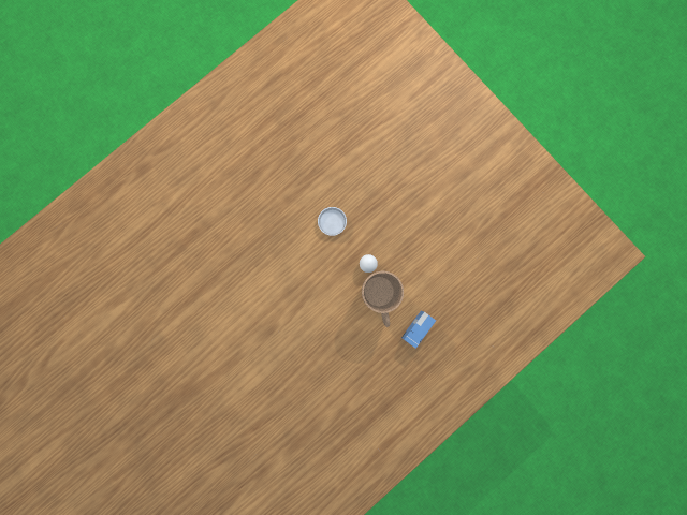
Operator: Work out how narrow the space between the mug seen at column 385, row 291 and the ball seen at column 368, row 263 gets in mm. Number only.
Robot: 8
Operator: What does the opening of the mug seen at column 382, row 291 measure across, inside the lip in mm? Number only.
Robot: 77
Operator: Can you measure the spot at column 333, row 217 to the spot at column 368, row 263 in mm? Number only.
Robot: 136
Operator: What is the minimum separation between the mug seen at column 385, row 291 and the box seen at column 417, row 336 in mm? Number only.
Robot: 45
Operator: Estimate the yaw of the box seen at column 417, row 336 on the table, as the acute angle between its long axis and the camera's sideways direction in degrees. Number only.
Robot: 53
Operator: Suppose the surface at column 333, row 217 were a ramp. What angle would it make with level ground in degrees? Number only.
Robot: 1
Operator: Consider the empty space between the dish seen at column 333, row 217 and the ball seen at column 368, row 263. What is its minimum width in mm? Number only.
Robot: 72
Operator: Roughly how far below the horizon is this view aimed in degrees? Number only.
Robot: 86
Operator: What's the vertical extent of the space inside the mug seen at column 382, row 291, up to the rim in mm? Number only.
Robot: 89
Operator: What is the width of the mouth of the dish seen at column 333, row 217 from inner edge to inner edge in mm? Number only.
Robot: 61
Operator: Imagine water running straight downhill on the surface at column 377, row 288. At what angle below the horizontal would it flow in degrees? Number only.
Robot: 0
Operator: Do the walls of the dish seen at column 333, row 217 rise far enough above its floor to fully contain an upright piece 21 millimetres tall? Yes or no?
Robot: no
